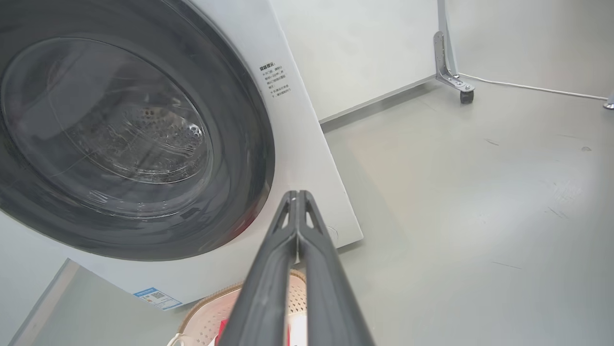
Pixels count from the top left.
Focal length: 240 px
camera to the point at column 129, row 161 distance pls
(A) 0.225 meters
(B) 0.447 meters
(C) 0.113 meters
B
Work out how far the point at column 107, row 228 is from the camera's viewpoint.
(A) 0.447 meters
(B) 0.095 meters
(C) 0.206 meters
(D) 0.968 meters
A
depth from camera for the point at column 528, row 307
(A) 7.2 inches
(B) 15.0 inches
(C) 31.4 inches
B
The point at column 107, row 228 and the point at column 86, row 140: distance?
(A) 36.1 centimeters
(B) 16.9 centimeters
B
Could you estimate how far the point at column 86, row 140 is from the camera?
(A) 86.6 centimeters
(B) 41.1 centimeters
B
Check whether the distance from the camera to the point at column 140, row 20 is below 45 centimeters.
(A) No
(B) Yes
B
